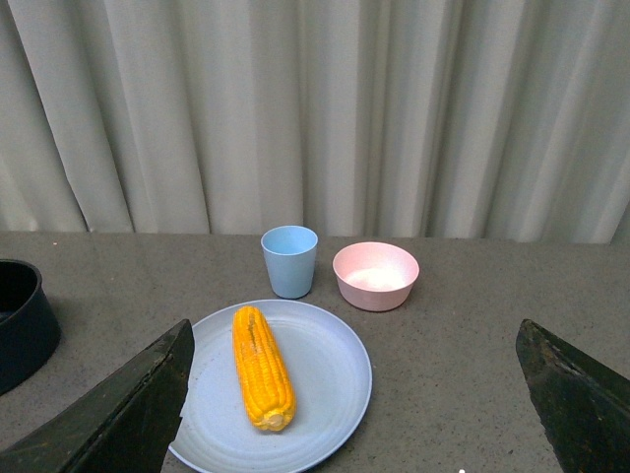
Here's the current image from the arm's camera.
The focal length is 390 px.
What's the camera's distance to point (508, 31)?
54.3 cm
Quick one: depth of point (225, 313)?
49.0 cm
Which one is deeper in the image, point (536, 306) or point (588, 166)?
point (588, 166)
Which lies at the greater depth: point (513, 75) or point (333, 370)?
point (513, 75)
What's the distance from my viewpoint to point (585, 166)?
65.6 cm
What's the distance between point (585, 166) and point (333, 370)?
55.7 cm
